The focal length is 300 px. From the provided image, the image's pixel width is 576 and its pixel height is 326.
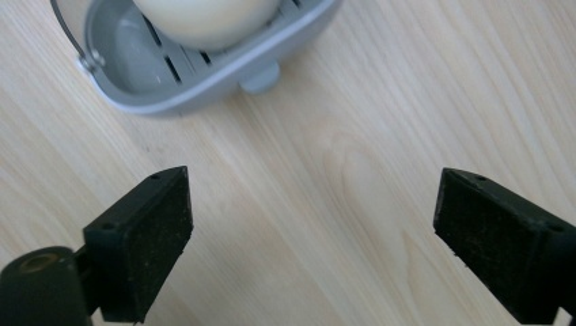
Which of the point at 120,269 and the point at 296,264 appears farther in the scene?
the point at 296,264

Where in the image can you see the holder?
[204,82]

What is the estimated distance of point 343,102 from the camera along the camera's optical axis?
0.613 feet

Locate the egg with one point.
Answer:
(204, 16)

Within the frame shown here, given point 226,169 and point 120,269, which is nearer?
point 120,269

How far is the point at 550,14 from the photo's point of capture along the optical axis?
0.187 metres

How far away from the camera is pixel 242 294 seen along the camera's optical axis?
0.202m

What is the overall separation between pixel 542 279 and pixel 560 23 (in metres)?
0.207

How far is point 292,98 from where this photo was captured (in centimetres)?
18.5

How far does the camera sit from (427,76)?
188 millimetres

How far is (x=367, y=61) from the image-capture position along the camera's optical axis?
184 mm

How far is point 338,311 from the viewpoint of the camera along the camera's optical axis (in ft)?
0.682

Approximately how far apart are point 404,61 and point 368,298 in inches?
6.36

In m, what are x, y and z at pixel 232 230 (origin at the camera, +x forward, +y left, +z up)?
(0.195, 0.036, -0.045)

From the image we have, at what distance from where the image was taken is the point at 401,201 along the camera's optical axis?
198 millimetres

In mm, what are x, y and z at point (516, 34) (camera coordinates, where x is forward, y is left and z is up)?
(187, -147, 82)

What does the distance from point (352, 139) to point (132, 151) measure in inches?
5.48

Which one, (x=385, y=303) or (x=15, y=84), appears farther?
(x=385, y=303)

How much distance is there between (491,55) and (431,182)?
0.295ft
